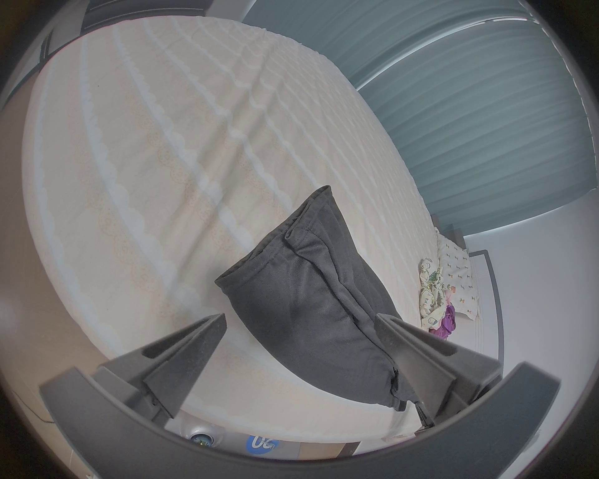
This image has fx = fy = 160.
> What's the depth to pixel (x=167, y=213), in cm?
11.7 cm
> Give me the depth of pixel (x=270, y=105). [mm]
231 mm
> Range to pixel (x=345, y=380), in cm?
18.6 cm
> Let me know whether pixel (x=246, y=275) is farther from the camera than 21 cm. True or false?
False
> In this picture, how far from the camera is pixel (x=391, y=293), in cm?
33.8 cm
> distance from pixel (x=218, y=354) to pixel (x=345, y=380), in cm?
18.9 cm
